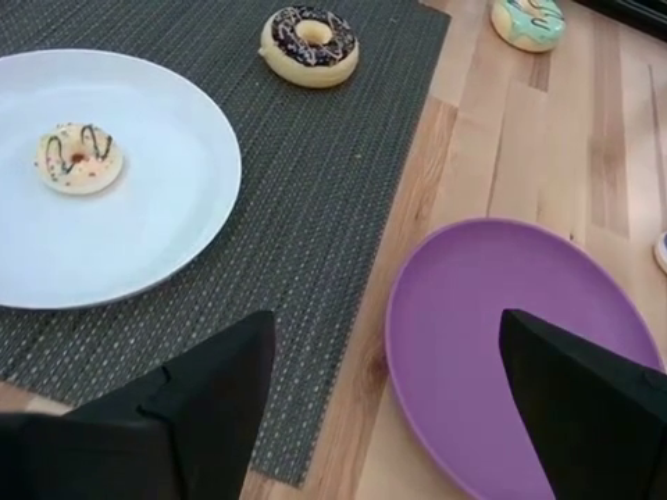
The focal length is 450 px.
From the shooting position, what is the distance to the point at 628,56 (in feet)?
1.751

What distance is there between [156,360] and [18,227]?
0.376ft

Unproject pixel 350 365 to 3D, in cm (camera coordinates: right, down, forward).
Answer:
(1.1, 7.1, 27.3)

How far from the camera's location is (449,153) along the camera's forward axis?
1.256ft

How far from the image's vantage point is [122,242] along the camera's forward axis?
0.277m

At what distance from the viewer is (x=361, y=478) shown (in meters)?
0.243

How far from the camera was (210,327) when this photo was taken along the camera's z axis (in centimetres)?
26.7

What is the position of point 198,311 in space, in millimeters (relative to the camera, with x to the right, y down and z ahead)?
(-80, 37, 270)

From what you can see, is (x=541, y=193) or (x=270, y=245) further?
(x=541, y=193)

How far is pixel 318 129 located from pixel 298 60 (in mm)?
57

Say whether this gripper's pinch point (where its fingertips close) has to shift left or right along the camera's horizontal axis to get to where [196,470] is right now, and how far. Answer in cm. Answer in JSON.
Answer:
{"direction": "left", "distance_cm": 3.5}

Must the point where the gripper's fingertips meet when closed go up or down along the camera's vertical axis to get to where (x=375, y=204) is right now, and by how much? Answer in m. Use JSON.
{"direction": "up", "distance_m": 0.054}

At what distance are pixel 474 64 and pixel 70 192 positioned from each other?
0.383 metres

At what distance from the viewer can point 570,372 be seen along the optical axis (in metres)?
0.075

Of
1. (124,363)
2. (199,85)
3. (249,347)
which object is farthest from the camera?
(199,85)

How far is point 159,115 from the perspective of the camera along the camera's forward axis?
32.1cm

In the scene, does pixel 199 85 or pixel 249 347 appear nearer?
pixel 249 347

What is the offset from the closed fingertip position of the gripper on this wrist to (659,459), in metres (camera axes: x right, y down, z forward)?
(0.028, 0.007, -0.053)

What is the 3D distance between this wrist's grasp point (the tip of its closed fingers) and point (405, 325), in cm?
17.6

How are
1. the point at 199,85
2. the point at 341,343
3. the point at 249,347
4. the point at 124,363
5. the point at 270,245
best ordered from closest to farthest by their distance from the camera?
the point at 249,347, the point at 124,363, the point at 341,343, the point at 270,245, the point at 199,85

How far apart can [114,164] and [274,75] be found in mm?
160

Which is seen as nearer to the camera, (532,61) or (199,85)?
(199,85)

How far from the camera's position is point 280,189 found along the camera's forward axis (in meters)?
0.326

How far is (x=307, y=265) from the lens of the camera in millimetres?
300

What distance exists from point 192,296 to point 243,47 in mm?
234

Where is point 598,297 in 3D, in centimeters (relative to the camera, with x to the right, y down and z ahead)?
(19.3, 3.5, 31.9)

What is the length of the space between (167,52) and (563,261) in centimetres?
35.0
